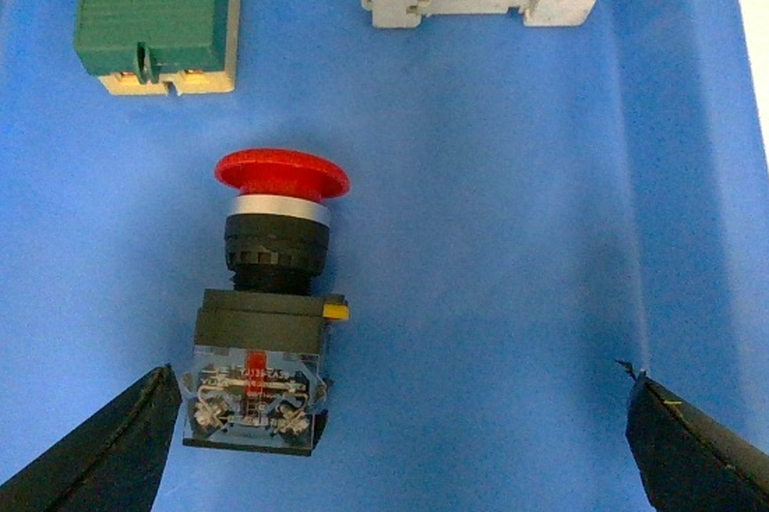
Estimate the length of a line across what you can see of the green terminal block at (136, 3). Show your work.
True size ≈ 5.0 cm
Edge pixels: (77, 3), (239, 3)
Size in pixels = 239 - 77 = 162 px
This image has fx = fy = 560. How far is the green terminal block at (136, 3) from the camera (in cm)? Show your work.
Distance = focal length · true size / size in pixels = 560 · 5.0 / 162 = 17.3 cm
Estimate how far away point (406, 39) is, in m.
0.193
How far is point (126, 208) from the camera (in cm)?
18.3
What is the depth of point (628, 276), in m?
0.171
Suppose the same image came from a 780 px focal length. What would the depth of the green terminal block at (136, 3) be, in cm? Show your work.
Distance = focal length · true size / size in pixels = 780 · 5.0 / 162 = 24.1 cm
